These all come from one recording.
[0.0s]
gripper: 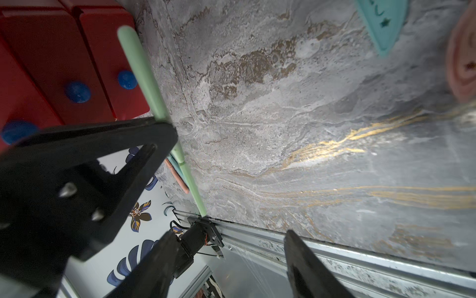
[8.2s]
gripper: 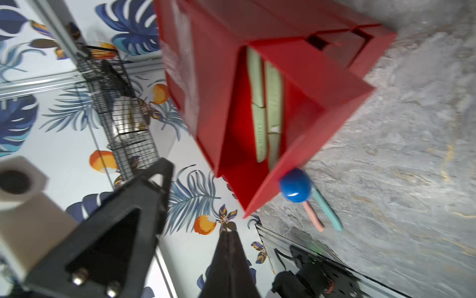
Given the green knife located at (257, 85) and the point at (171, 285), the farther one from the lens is the point at (171, 285).
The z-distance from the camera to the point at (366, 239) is 32 cm.
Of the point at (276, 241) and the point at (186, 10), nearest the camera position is the point at (186, 10).
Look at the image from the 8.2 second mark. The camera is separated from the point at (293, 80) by 10 cm.
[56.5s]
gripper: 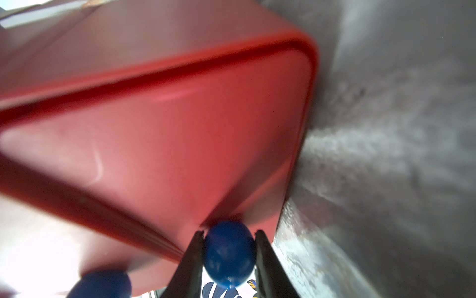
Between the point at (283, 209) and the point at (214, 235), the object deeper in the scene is the point at (283, 209).
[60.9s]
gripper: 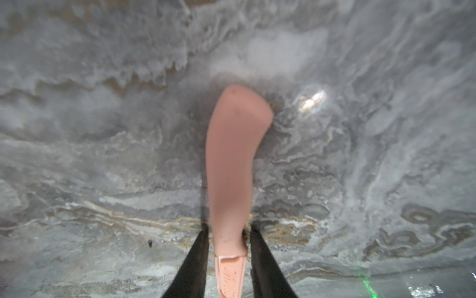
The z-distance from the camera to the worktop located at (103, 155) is 7 cm.
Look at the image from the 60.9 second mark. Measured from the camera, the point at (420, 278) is 11 cm away.
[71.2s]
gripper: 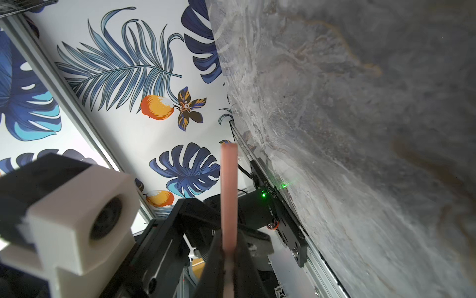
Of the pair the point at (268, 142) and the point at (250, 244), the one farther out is the point at (268, 142).
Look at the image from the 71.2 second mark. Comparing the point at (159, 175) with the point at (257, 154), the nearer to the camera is the point at (257, 154).
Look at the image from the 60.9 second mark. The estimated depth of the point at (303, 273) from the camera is 11 cm.
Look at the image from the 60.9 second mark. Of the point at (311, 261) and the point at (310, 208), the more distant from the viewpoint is the point at (311, 261).
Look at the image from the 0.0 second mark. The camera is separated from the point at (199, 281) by 72 cm.
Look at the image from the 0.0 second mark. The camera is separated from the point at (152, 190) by 74 cm.
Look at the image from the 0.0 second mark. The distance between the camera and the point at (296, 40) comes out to 12 cm.
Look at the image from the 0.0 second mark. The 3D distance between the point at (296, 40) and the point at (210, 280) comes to 101 cm.
